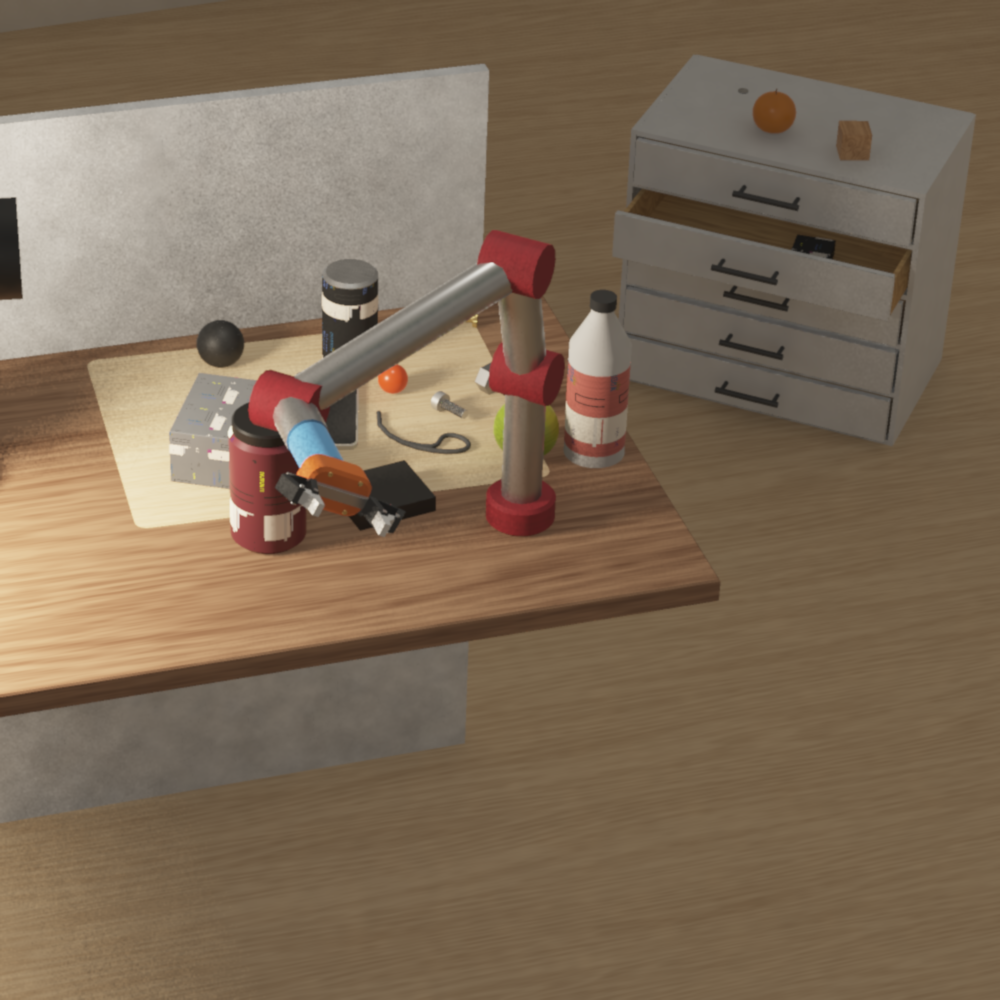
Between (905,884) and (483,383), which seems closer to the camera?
(483,383)

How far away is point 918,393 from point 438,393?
1.982 metres

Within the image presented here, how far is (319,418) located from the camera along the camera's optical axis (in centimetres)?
296.8

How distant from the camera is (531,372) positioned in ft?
10.329

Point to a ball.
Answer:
[393, 379]

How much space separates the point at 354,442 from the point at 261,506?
242 millimetres

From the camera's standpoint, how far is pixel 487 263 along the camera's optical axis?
3.042m

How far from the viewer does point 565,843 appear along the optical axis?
13.999 ft

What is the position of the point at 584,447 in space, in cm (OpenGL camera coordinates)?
(9.6, 5.9, -336.3)

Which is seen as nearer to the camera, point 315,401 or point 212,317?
point 315,401

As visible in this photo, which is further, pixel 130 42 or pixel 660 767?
pixel 130 42

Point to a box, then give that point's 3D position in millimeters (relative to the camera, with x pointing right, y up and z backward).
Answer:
(206, 430), at (-325, 77, -3289)

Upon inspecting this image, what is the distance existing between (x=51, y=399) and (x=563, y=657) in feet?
4.507

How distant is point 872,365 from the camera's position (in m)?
5.065

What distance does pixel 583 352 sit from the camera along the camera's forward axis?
3299mm

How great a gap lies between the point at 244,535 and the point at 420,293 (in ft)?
2.771

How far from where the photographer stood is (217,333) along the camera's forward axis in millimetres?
3487

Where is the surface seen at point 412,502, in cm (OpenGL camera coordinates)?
(-9.6, -0.3, -327.1)

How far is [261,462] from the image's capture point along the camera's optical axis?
3142 millimetres
